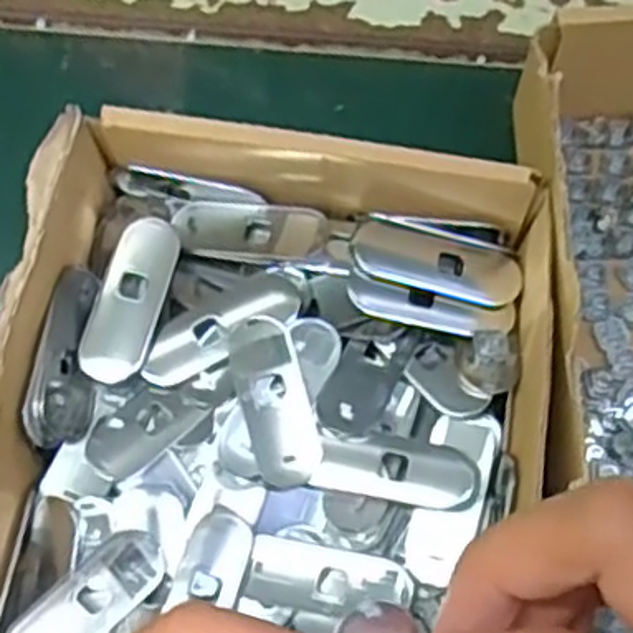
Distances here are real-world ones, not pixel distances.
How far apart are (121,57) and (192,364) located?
0.122 m

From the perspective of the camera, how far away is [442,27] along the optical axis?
342 mm

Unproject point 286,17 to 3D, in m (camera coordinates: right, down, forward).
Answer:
(-0.010, -0.105, 0.344)

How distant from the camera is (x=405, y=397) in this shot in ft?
0.912

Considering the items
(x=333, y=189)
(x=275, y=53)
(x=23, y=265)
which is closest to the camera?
(x=23, y=265)

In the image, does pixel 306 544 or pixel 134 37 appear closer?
pixel 306 544

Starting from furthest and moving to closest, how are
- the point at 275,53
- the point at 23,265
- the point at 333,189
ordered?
the point at 275,53 > the point at 333,189 > the point at 23,265

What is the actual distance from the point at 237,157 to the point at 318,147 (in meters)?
0.024

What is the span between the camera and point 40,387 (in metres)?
0.266

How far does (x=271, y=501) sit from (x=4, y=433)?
0.248ft

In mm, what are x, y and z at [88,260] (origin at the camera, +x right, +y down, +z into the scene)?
(-69, -17, 294)

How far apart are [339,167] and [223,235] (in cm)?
4.5

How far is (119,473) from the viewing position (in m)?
0.270

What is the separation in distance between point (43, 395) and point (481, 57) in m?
0.189

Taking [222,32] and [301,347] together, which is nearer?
[301,347]

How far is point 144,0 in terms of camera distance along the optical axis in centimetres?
34.6

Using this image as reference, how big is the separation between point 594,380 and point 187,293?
0.128 m

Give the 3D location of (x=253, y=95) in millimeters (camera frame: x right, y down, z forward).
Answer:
(-22, -76, 337)

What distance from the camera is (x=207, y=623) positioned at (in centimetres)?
18.8

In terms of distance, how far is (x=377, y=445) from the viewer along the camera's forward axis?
27.1 cm

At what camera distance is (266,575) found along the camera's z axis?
0.874 feet

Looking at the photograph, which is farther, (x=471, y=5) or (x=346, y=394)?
(x=471, y=5)

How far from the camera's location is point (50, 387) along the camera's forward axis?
0.269 m
